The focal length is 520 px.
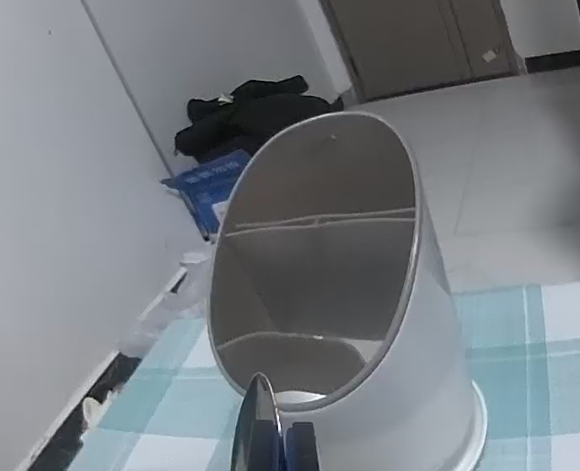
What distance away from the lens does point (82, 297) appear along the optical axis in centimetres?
114.5

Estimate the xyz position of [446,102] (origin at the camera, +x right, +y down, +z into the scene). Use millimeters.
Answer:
(693, -607, 2208)

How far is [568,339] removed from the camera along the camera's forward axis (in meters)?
0.291

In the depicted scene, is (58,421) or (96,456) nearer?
(96,456)

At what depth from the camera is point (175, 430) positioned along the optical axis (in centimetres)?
35.9

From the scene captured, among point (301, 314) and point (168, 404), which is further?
point (168, 404)

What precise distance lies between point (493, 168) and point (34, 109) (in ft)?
4.151

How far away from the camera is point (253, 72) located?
6.428 feet

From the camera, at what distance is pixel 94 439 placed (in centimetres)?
38.1

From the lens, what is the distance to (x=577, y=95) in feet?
5.829

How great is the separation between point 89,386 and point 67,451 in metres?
0.164

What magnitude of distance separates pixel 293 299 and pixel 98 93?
1.202 m

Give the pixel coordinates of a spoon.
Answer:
[249,425]

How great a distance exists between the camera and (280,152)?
257 mm

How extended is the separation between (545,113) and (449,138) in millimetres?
388

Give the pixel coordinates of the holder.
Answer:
(354, 324)

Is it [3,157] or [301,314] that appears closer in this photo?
[301,314]

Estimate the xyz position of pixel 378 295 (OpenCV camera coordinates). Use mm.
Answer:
(39, 26, 224)

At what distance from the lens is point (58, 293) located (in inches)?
43.04
